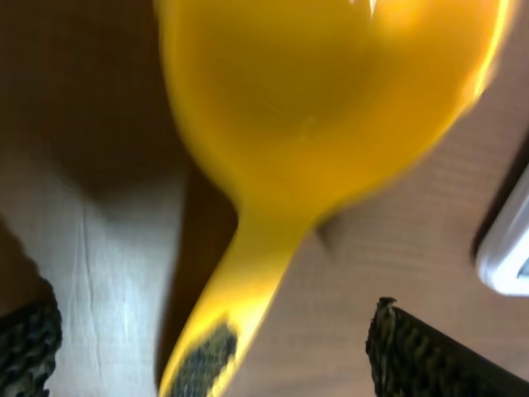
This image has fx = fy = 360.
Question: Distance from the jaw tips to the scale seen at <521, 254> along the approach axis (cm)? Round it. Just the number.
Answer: 3

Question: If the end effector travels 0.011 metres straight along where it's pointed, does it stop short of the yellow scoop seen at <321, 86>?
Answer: Yes.

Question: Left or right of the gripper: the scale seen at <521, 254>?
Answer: right

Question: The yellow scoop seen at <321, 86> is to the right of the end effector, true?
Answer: Yes.

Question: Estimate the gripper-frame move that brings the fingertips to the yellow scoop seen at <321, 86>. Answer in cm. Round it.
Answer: 3 to the right, 6 up and 2 forward

